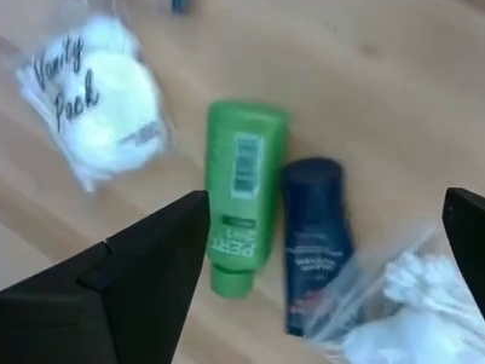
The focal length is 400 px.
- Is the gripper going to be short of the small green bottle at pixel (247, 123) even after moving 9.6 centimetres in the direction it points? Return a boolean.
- False
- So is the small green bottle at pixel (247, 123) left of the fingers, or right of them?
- Left.
